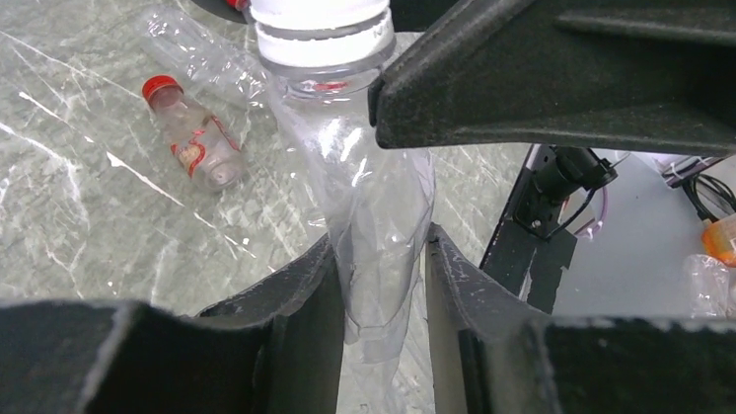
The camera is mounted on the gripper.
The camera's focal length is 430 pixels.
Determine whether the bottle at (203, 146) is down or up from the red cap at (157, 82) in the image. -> Down.
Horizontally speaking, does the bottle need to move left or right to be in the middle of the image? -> Right.
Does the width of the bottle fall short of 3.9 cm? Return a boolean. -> False
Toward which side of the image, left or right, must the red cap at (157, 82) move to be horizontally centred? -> Right.
